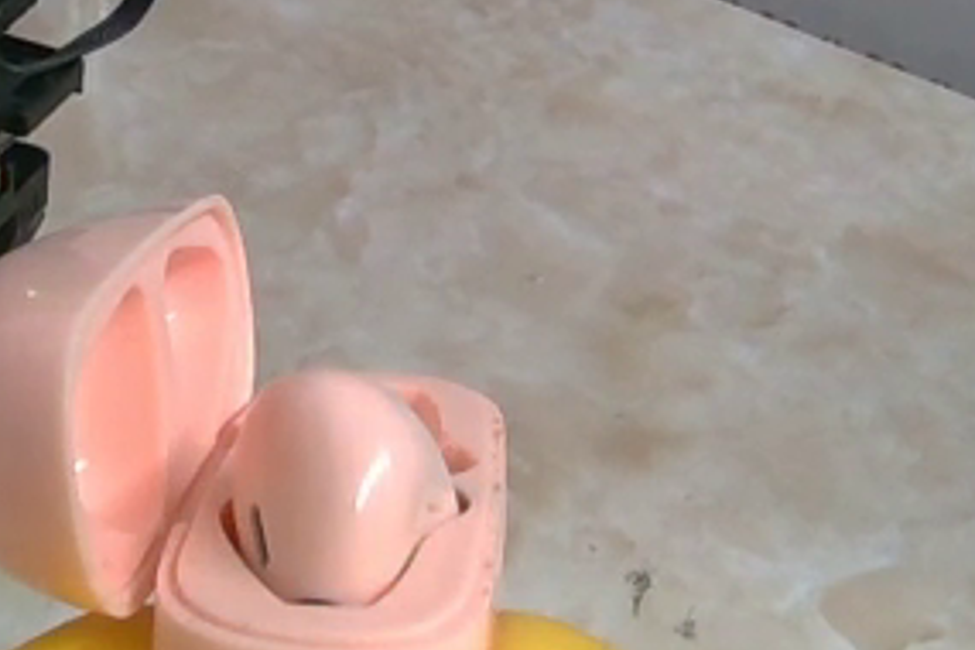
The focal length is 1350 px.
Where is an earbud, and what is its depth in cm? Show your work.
Pixel: (340, 473)
Edge pixels: (250, 407), (410, 567)
Span in pixels = √((410 − 250)² + (567 − 407)²) = 226 px
Physical span ≈ 1.3 cm
Depth = focal length × physical span / span in pixels = 1350 × 1.3 / 226 = 7.8 cm
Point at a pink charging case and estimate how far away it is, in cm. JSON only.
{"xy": [90, 367], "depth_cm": 8.0}
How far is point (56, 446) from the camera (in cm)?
7.6
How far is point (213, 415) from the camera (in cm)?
9.8
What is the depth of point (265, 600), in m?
0.08
